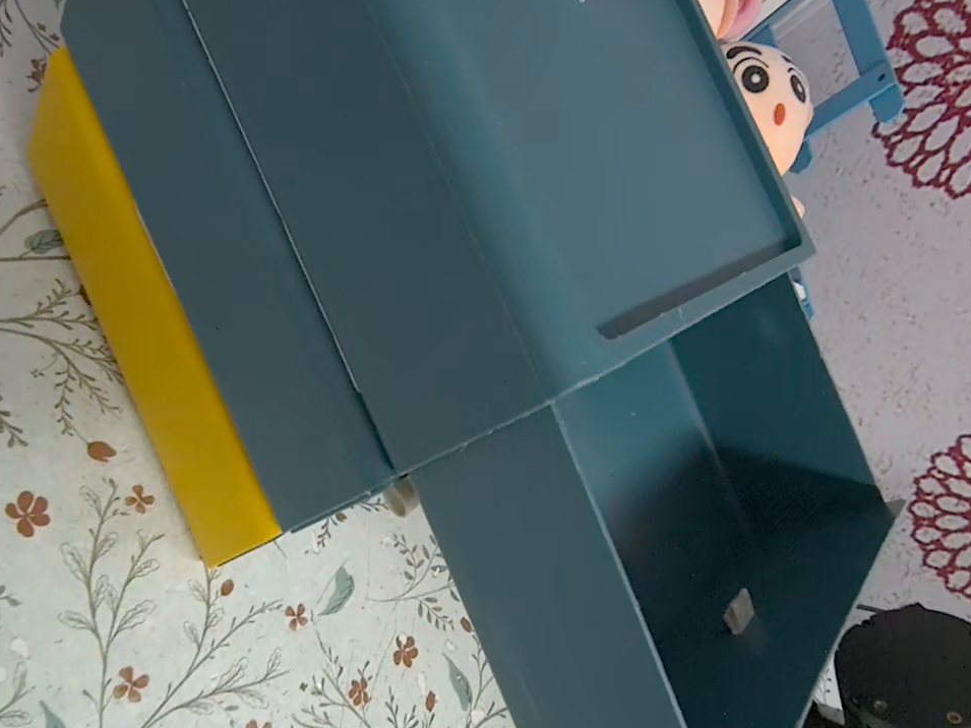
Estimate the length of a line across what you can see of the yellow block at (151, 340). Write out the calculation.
Physical size ≈ 19.3 cm
Edges: (42, 91), (244, 551)
Size in the image = √((244 - 42)² + (551 - 91)²) = 502 px
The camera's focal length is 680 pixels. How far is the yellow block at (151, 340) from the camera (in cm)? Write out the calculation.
Depth = focal length × physical size / size in the image = 680 × 19.3 / 502 = 26.1 cm
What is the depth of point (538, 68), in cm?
18.6
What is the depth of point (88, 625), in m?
0.28
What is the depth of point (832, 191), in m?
0.70
